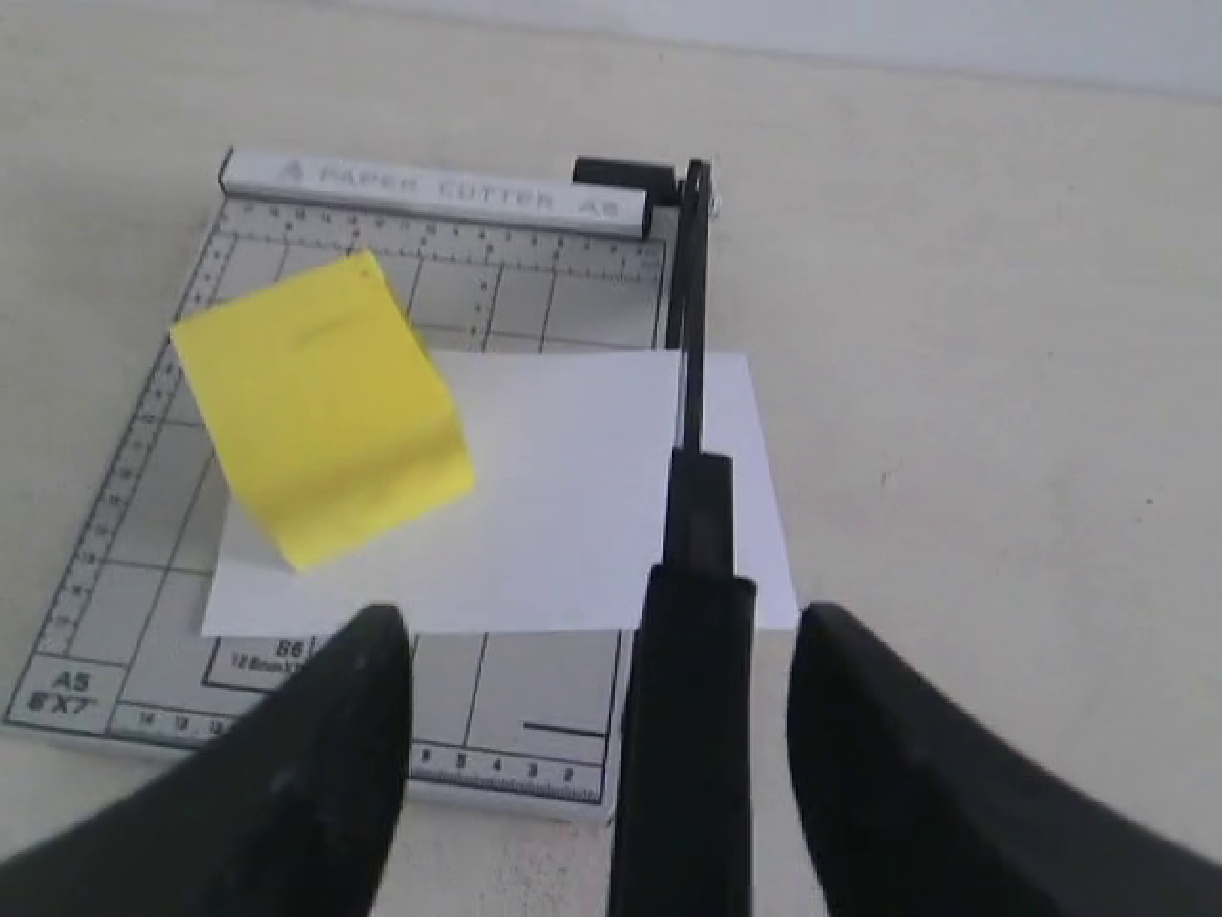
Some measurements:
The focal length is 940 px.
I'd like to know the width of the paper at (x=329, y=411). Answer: Side to side, the width of the paper at (x=329, y=411) is about 6.0 cm.
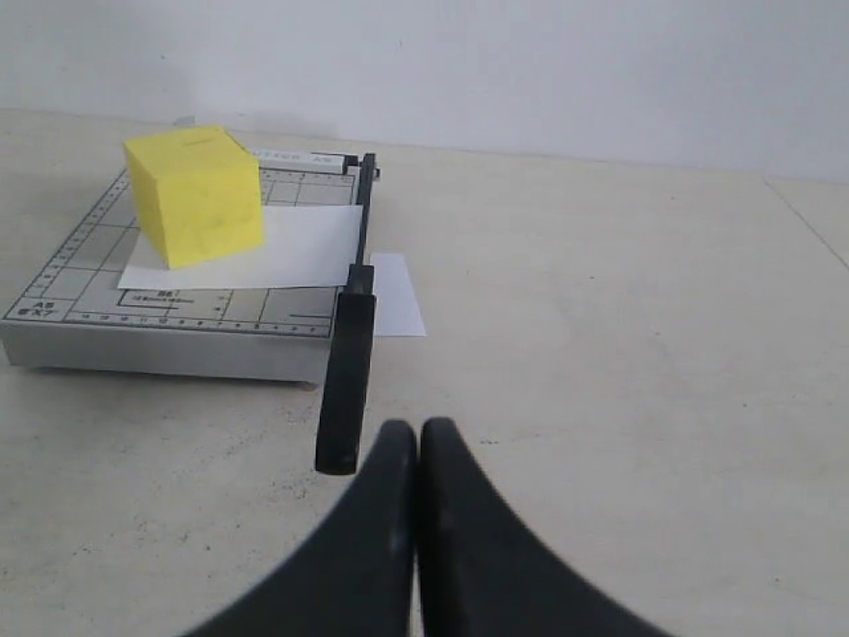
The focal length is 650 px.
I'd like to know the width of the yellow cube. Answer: Side to side, the width of the yellow cube is about 7.8 cm.
